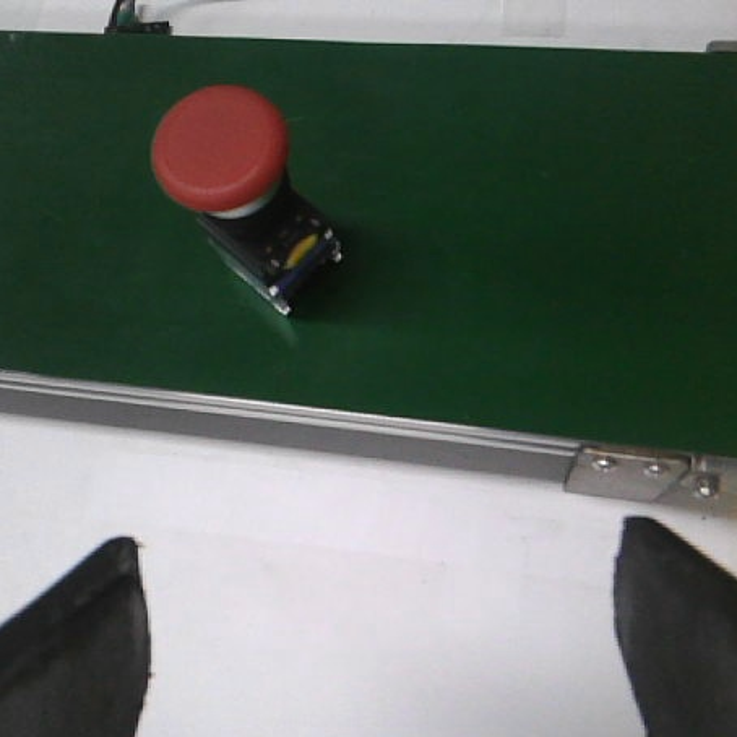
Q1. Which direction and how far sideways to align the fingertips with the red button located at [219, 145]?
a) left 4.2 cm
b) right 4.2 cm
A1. a

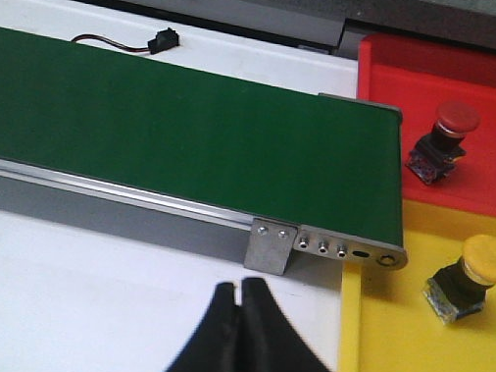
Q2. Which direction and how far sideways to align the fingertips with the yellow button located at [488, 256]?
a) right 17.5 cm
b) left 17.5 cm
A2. a

